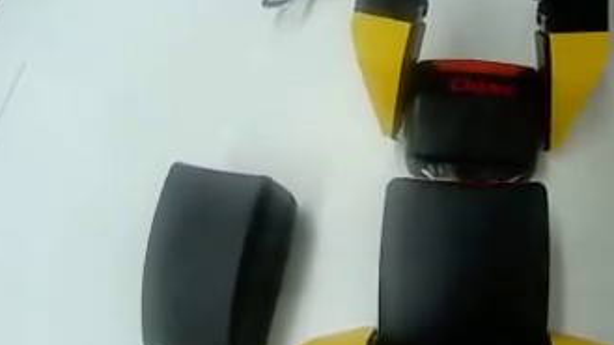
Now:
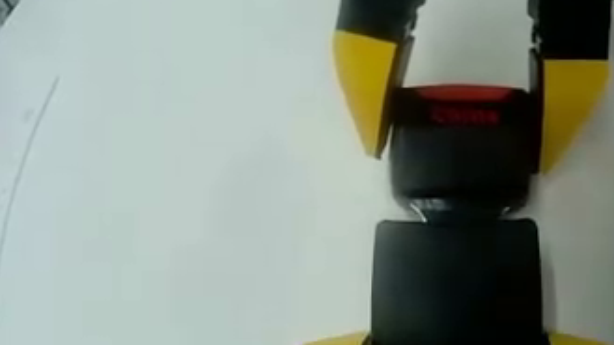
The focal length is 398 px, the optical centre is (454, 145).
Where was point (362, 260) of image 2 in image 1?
hidden
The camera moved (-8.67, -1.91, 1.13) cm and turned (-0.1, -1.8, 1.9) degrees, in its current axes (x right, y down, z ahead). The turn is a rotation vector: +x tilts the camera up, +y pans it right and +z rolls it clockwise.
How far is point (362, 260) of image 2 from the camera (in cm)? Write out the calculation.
Match in image 1: hidden, so can't triangulate
Depth by eye: about 14.3 cm
